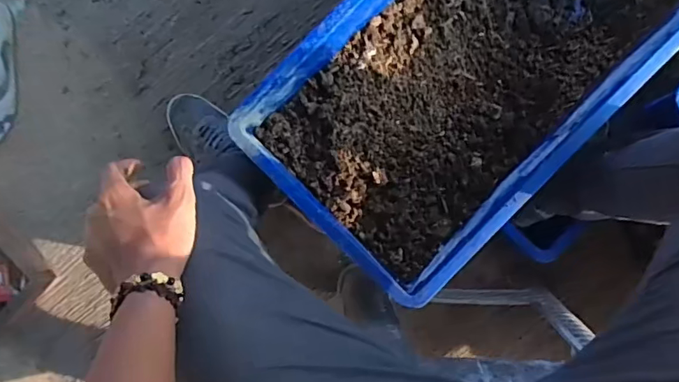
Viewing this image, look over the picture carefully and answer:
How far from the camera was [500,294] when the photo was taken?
0.761 meters

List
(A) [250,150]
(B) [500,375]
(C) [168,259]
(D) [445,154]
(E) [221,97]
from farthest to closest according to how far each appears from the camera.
(E) [221,97] > (D) [445,154] > (A) [250,150] > (B) [500,375] > (C) [168,259]

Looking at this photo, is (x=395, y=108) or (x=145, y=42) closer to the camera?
(x=395, y=108)

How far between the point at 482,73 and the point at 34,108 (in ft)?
2.719

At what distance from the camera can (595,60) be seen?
0.755 m

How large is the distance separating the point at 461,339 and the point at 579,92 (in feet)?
1.559

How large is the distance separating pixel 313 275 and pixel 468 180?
354 mm

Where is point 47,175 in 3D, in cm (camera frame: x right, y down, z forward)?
(-55.8, -3.0, 96.3)

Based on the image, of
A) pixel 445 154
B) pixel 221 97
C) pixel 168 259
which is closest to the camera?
pixel 168 259

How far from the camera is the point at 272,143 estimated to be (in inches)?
26.93

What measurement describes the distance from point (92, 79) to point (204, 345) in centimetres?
75.4

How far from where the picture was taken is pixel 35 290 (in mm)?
934

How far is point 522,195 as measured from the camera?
605 millimetres

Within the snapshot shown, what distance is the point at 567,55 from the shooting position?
2.501 ft

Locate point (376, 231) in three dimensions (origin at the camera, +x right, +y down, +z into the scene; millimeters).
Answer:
(51, 56, 679)

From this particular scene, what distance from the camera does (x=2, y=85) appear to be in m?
0.964

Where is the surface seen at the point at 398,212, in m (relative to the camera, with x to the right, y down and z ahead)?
(0.080, 0.030, 0.679)

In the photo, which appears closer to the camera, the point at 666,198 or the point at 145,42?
the point at 666,198

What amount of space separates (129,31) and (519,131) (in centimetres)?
71.7

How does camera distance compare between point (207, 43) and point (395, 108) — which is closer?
point (395, 108)

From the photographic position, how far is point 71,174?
38.15 inches

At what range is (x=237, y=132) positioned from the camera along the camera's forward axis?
0.623 meters

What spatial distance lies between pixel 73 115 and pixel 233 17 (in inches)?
14.23
